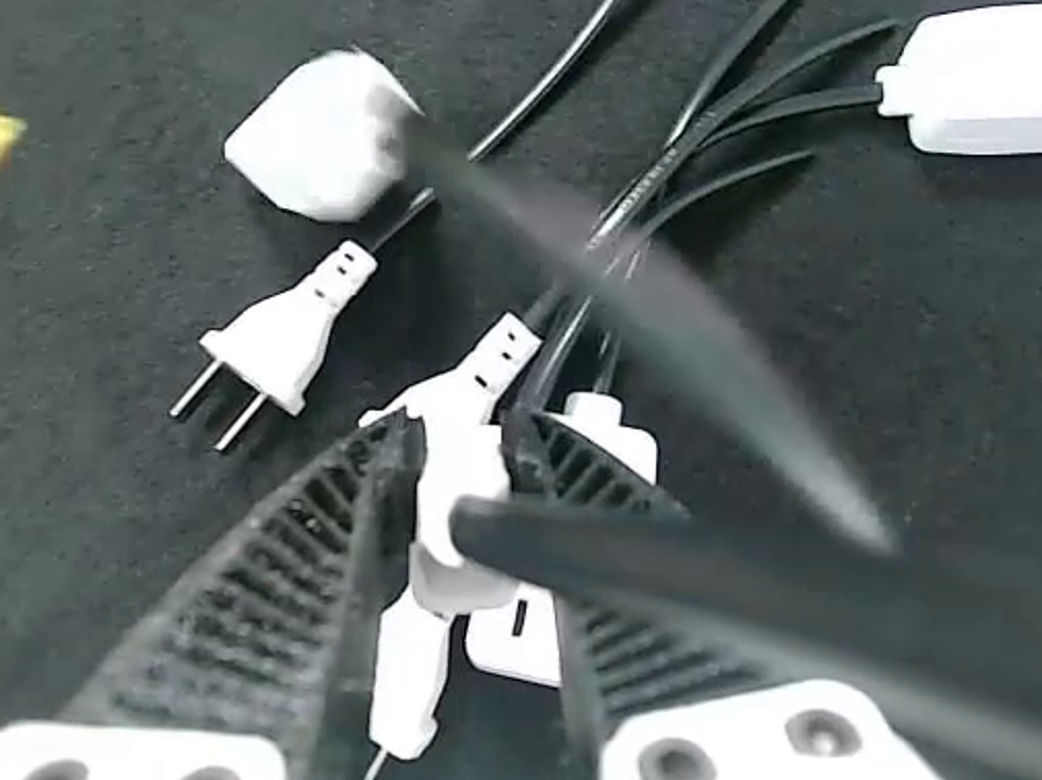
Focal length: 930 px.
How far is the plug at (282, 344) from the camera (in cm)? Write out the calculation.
Real size ≈ 2.0 cm
Endpoints: (234, 320), (320, 364)
Apparent size = sqrt((320 - 234)^2 + (364 - 320)^2) = 97 px
Distance from the camera = focal length * real size / apparent size = 930 * 2.0 / 97 = 19.2 cm
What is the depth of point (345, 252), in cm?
20.6
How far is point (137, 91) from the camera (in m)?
0.23
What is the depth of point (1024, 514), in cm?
19.0
